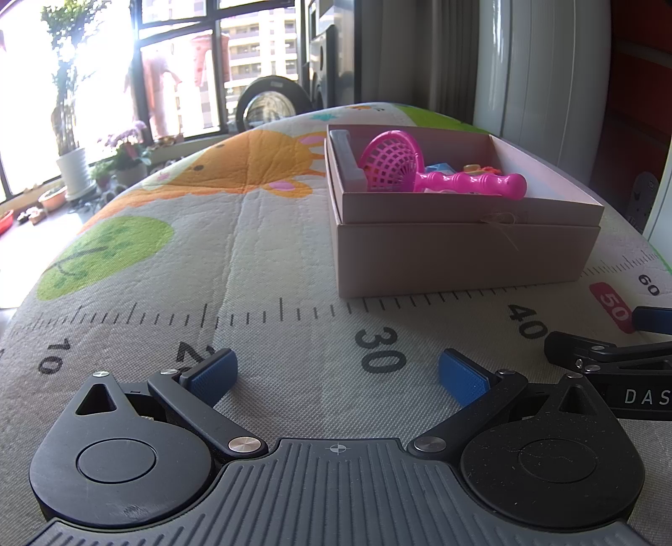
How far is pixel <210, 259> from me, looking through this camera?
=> 229 mm.
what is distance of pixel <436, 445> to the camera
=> 60 mm.
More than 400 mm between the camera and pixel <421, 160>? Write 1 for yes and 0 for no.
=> 0
